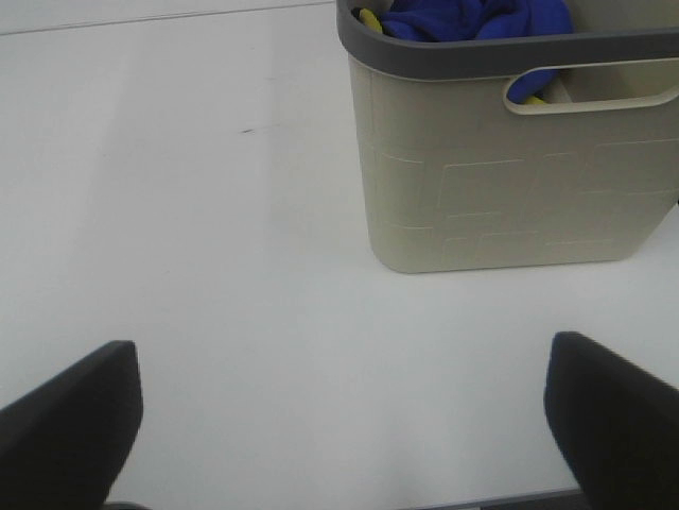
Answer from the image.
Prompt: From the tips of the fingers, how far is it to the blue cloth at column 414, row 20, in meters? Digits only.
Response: 0.428

